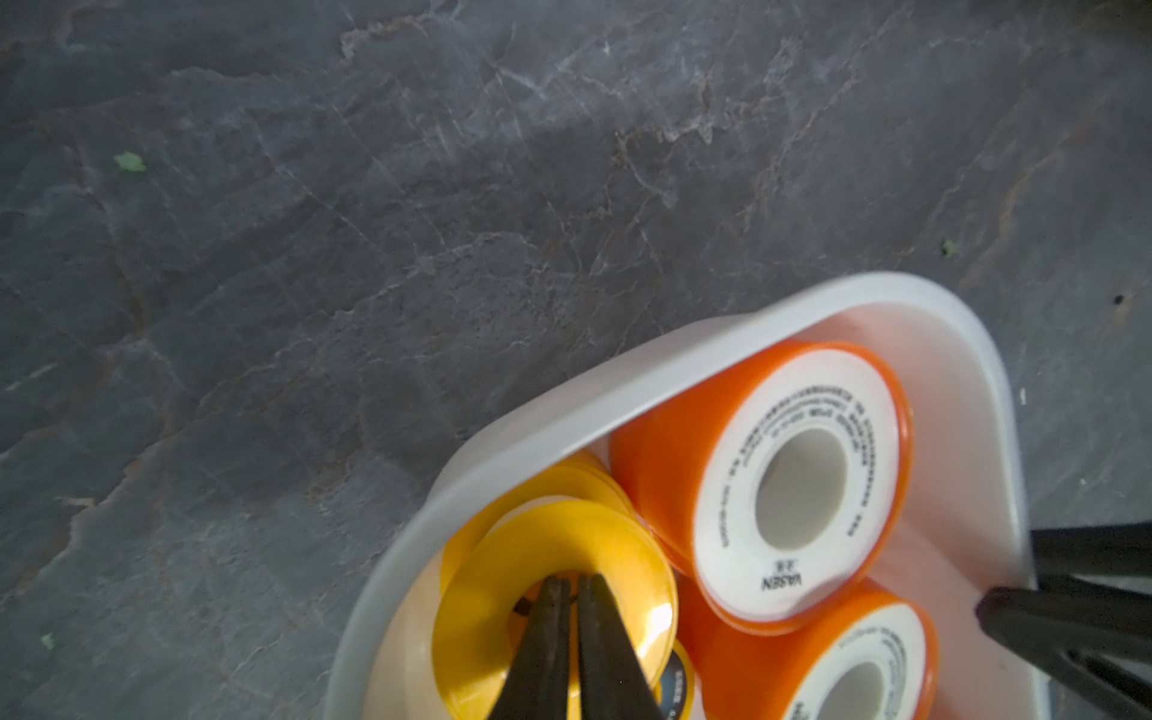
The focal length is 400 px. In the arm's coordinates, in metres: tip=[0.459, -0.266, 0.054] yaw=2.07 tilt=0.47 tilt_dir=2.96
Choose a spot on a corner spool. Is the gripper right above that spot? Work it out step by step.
Corner spool: pixel (485, 598)
Spot straight below the gripper: (572, 592)
Offset right in the picture ~ -0.020 m
Offset up in the picture ~ 0.004 m
Picture right, in the arm's axes = (cos(yaw), sin(yaw)) = (cos(2.07), sin(2.07)) = (-0.479, 0.878)
Picture up, in the arm's axes = (-sin(yaw), cos(yaw)) = (-0.878, -0.479)
Move = offset right * picture right + offset up * picture up = -0.020 * (-0.479, 0.878) + 0.004 * (-0.878, -0.479) = (0.006, -0.019) m
New position = tip + move = (0.459, -0.266) + (0.006, -0.019) = (0.465, -0.285) m
Length of the move = sqrt(0.006**2 + (-0.019)**2) = 0.01992 m
Lined up (within 0.02 m)? 0.01992 < 0.02, so yes
